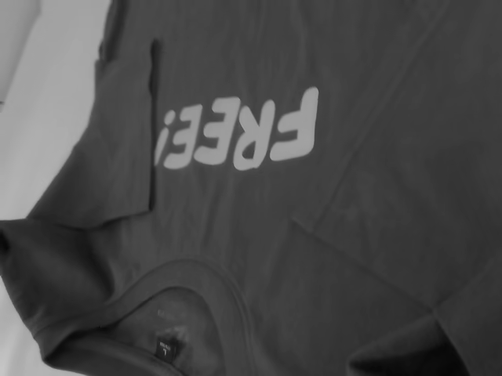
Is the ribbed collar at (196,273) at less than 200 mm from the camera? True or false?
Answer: false
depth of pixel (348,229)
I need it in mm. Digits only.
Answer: 258
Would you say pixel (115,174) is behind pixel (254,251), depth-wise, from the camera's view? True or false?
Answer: true
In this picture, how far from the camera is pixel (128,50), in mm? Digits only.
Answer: 511
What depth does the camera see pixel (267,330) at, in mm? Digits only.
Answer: 276
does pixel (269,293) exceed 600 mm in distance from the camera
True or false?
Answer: false
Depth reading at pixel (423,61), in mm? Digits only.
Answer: 255
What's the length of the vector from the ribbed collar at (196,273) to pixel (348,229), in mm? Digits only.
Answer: 124
